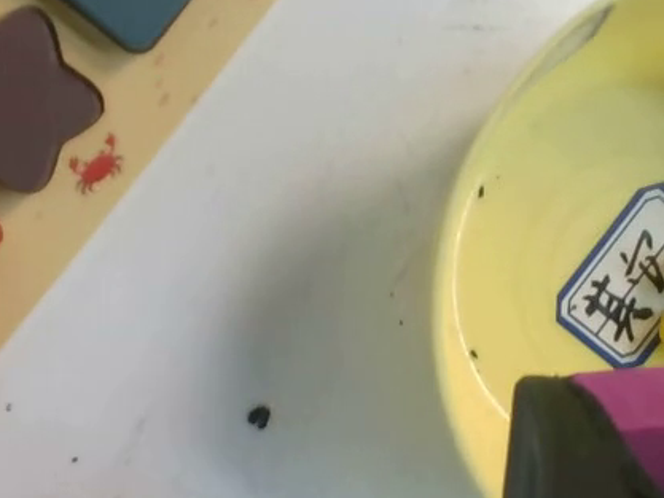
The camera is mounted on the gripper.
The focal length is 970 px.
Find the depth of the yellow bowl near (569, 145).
~8.7 inches.
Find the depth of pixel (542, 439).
~3.8 inches.
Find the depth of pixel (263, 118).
~8.6 inches.
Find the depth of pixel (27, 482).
~8.4 inches.
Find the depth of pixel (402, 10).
~8.8 inches.
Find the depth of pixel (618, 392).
~4.6 inches.
